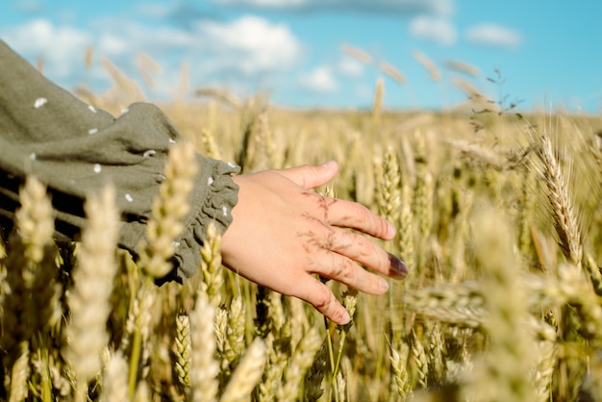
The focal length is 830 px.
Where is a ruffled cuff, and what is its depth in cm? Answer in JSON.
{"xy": [206, 212], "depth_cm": 73.9}
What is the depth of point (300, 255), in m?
0.773
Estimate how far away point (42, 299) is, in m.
0.588
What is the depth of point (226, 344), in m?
0.686
